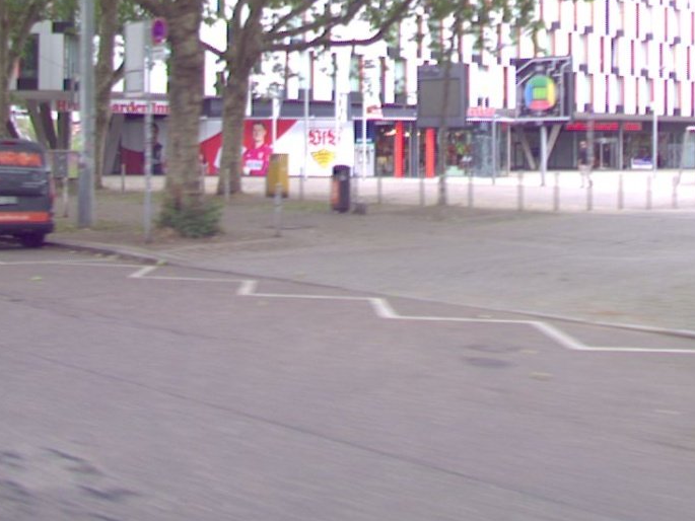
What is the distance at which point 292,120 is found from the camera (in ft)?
190

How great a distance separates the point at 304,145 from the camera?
5796 cm

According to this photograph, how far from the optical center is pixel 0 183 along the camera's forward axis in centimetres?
1638

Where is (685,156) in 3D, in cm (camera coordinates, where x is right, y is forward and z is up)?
(1566, 4576, 464)

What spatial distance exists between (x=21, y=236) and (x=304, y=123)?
40977 millimetres

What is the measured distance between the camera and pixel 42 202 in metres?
16.9

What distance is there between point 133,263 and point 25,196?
2.36 meters

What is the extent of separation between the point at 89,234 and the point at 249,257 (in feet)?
16.4

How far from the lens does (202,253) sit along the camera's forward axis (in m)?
16.1

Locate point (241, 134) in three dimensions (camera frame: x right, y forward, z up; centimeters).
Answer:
(-291, 2814, 342)

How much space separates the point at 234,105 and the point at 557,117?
665 inches

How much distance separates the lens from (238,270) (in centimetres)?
1437

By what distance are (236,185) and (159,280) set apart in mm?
15000

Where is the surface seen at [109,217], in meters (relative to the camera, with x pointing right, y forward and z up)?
(-5.51, 24.03, 1.02)

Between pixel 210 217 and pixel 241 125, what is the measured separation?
1083 centimetres

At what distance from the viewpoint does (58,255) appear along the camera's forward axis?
54.4 feet

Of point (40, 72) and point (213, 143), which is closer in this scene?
point (40, 72)

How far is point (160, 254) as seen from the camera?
16017 mm

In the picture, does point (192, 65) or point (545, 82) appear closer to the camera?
point (192, 65)

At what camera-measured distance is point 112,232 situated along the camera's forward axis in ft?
65.9

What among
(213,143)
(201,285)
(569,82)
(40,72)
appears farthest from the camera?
(213,143)

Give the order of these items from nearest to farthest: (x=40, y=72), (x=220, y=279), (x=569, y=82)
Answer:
(x=220, y=279)
(x=569, y=82)
(x=40, y=72)
